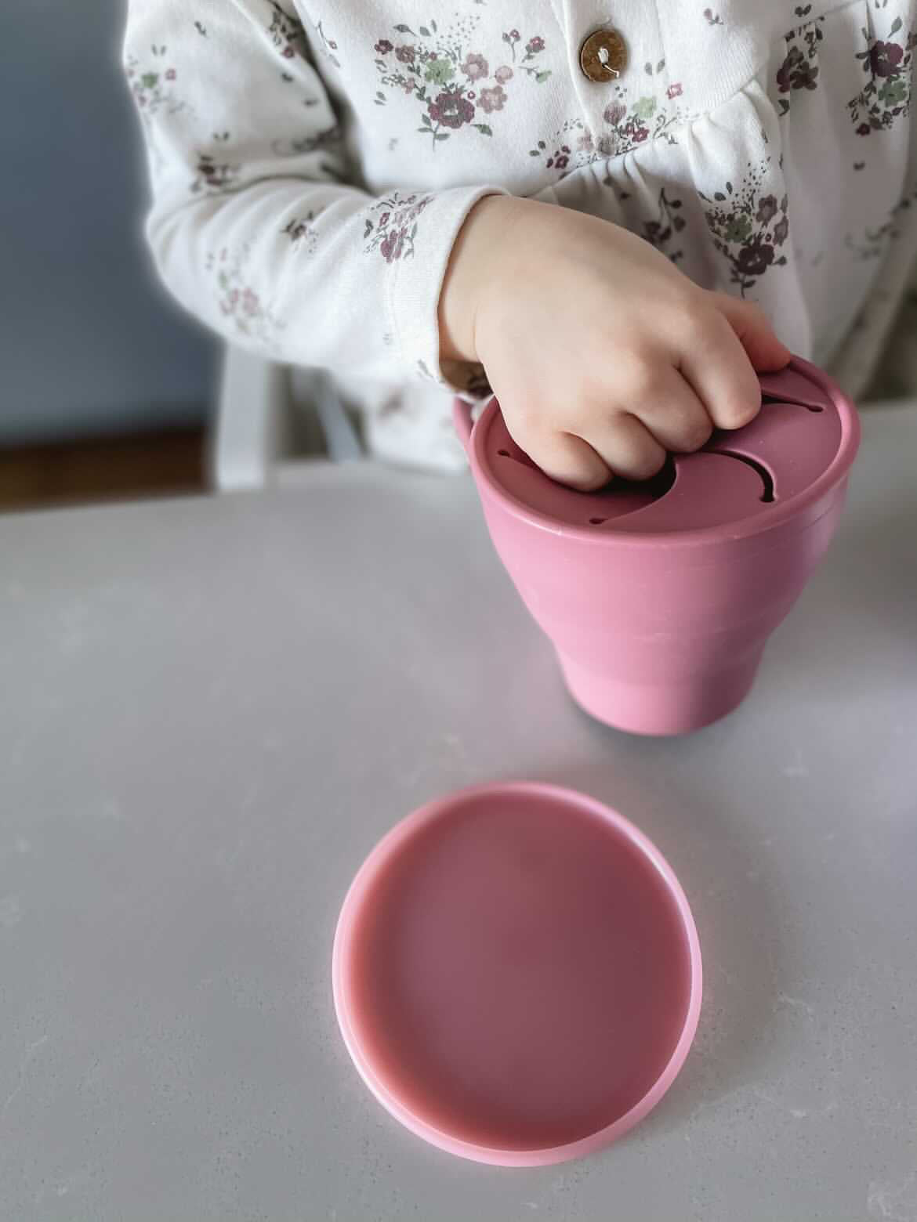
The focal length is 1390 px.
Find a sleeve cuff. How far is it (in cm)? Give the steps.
Pixel: (427, 288)
Opposite edges: (425, 377), (441, 191)
Apparent span = sqrt((441 - 425)^2 + (377 - 191)^2) = 187 px
Real span: about 5.1 cm
Distance = focal length * real span / apparent span = 1390 * 5.1 / 187 = 37.9 cm
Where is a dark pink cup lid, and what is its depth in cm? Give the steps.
Pixel: (516, 974)
Opposite edges: (480, 787), (552, 1161)
Apparent span = sqrt((552 - 480)^2 + (1161 - 787)^2) = 381 px
Real span: about 9.1 cm
Distance = focal length * real span / apparent span = 1390 * 9.1 / 381 = 33.2 cm
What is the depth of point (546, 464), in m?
0.330
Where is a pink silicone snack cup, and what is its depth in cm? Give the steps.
Pixel: (672, 551)
Opposite edges: (539, 624), (858, 441)
Apparent span = sqrt((858 - 539)^2 + (624 - 441)^2) = 368 px
Real span: about 8.5 cm
Distance = focal length * real span / apparent span = 1390 * 8.5 / 368 = 32.1 cm
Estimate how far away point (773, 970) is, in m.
0.331
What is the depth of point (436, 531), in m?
0.449
